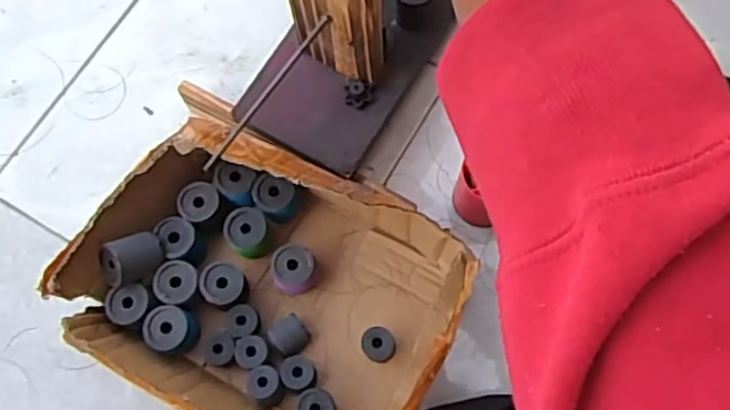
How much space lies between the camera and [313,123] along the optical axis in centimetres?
72.0

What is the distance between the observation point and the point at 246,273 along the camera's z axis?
0.729 meters

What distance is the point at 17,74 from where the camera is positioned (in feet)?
2.712

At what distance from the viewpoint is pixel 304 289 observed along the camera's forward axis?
714mm

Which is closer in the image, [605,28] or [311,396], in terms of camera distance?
[605,28]

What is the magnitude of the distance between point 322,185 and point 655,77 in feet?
1.551

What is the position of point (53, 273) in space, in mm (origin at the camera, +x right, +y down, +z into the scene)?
(-297, 65, 639)

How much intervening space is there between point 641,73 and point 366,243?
22.57 inches

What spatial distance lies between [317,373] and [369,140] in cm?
25.0

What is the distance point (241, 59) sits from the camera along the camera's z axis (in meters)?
0.826

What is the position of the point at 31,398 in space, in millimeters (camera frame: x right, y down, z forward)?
(-352, 204, 705)

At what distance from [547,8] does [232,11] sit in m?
0.719

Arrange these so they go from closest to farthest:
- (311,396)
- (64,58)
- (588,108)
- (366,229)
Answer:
1. (588,108)
2. (311,396)
3. (366,229)
4. (64,58)

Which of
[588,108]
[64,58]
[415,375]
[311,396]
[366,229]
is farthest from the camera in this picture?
[64,58]

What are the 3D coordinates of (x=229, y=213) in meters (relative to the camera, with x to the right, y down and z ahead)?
(-0.144, 0.009, 0.708)

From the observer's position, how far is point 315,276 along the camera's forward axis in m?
0.721

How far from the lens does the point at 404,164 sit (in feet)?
2.521

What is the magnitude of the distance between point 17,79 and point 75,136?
0.386ft

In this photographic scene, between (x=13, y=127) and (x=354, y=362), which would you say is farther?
(x=13, y=127)

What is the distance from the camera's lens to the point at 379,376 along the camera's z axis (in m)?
0.680

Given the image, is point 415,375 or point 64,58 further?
point 64,58

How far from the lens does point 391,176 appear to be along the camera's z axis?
764 mm

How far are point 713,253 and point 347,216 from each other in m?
0.591
